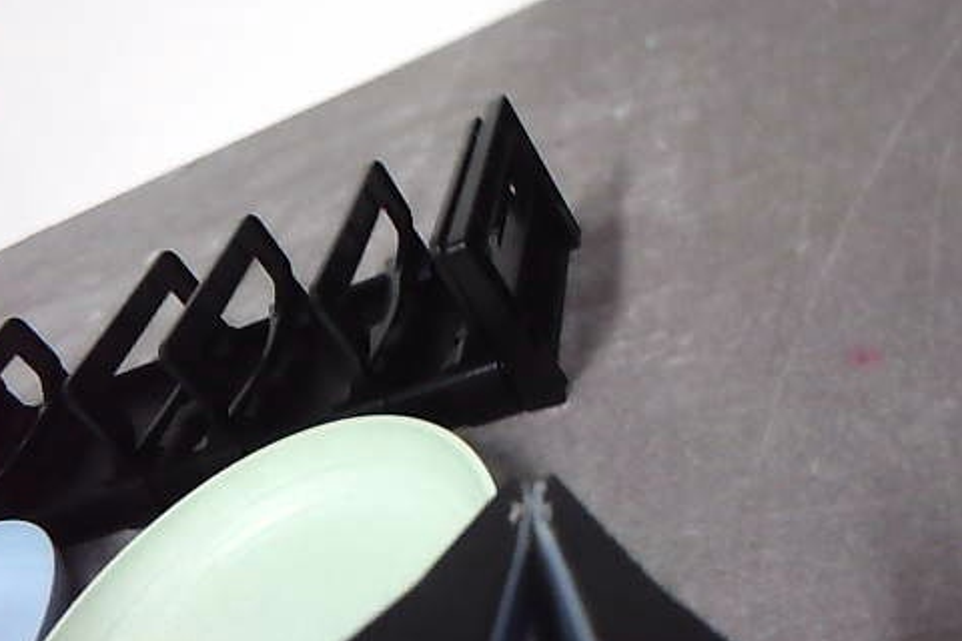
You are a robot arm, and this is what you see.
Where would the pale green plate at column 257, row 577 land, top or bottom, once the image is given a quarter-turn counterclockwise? bottom
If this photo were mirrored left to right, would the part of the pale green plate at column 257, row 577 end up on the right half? yes
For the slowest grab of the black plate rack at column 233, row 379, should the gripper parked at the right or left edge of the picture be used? right
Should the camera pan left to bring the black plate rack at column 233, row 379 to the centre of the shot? yes
